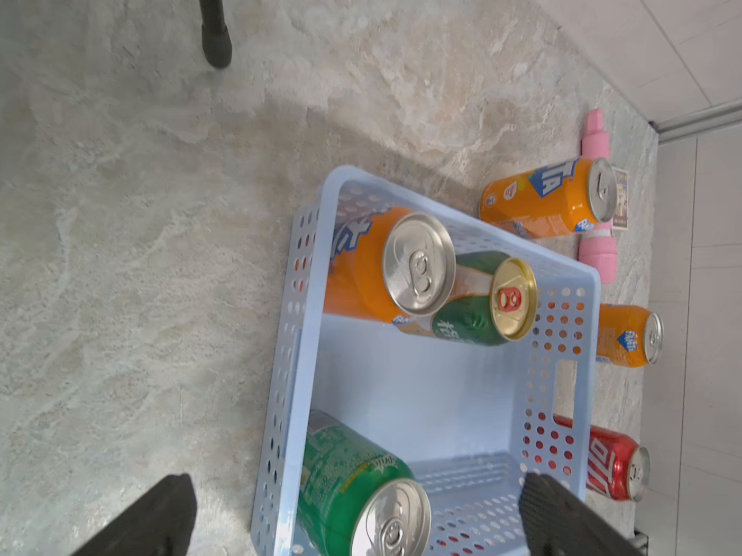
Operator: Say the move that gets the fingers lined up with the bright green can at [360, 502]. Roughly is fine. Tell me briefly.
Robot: That's 0 cm to the right and 9 cm down.
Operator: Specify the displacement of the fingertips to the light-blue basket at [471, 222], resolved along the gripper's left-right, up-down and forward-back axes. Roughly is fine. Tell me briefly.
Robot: The light-blue basket at [471, 222] is 8 cm to the right, 1 cm up and 20 cm forward.
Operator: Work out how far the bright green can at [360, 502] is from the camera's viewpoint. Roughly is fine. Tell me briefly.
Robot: Its depth is about 18 cm.
